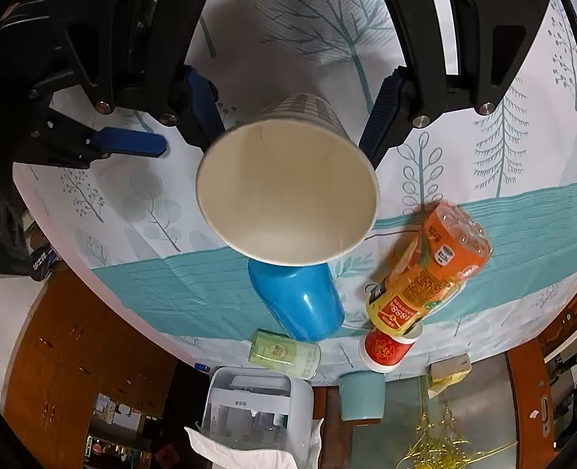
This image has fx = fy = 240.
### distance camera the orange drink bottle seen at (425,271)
6 in

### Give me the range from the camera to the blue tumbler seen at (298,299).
8 in

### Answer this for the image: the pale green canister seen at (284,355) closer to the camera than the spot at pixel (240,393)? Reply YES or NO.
YES

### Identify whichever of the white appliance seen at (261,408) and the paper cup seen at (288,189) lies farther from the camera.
the white appliance

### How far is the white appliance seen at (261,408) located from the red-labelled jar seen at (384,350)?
14 in

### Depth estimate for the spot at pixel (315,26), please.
4 in

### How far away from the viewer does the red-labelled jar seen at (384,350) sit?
10 in

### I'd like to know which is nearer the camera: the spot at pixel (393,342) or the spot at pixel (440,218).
the spot at pixel (440,218)

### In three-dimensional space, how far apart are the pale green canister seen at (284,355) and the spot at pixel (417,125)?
13 in

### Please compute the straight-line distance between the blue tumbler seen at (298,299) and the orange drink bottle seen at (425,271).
4 in

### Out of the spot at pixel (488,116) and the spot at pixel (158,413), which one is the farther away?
the spot at pixel (158,413)

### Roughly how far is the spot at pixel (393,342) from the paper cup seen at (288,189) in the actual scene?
9 in

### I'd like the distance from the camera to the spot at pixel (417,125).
3 in

